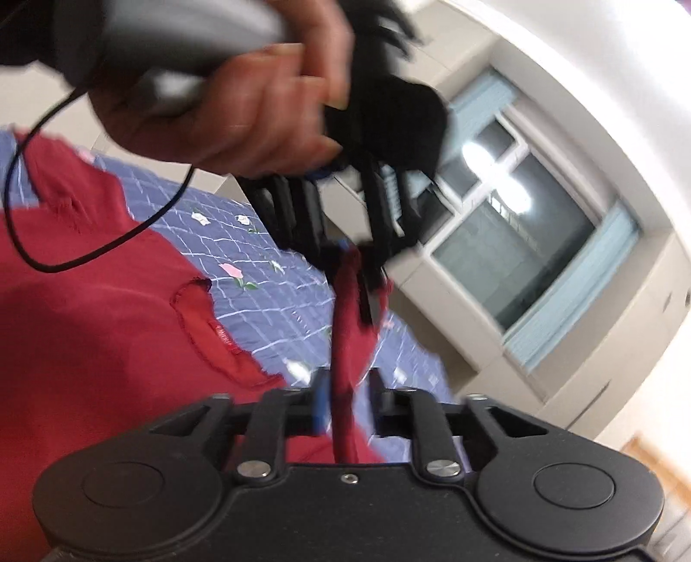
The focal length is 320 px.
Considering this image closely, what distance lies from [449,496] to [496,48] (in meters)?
2.71

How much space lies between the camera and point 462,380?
1758 mm

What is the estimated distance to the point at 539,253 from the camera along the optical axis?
2.31 m

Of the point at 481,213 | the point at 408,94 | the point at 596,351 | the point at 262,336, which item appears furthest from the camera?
the point at 481,213

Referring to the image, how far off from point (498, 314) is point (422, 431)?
259.7cm

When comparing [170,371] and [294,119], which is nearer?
[294,119]

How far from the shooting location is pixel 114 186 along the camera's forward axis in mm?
339

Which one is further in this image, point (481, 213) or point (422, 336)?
point (481, 213)

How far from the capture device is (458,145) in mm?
2062

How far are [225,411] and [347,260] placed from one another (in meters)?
0.11

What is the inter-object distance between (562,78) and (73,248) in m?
2.62

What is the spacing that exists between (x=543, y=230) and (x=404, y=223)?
105.41 inches

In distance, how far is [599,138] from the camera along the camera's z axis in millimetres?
1592

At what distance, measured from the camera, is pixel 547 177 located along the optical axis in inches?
86.67

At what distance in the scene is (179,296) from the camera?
0.35 m

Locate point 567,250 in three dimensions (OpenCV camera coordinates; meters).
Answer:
(1.823, -0.399, 2.254)

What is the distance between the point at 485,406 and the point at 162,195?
64.1 centimetres

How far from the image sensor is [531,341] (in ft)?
6.68

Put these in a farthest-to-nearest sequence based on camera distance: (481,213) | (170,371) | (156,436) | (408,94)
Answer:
(481,213), (170,371), (408,94), (156,436)

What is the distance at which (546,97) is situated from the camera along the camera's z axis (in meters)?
1.74

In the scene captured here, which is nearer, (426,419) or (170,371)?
(426,419)

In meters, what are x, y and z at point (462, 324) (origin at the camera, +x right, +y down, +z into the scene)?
(0.615, 0.143, 1.699)

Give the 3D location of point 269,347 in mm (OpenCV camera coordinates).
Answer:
(-116, 69, 450)
